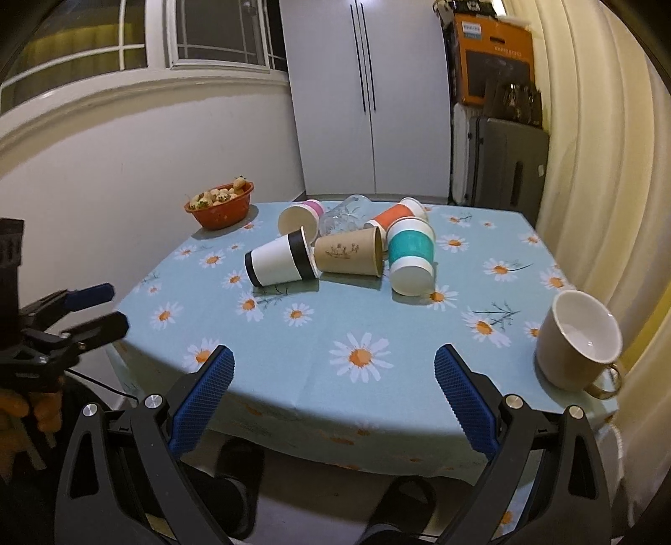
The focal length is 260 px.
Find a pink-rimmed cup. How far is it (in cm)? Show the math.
Location: (299, 218)
Endpoints: (280, 213), (319, 223)
Size in the image = sqrt((319 - 280)^2 + (223 - 213)^2) = 40 px
Physical size: about 7.1 cm
Distance = focal length * physical size / size in the image = 260 * 7.1 / 40 = 46.1 cm
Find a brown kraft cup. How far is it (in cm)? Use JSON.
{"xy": [348, 252], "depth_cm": 33.4}
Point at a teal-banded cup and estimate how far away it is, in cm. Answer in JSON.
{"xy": [410, 257], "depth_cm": 29.6}
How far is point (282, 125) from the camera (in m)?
1.41
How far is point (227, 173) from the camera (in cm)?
103.2
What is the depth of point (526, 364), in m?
0.21
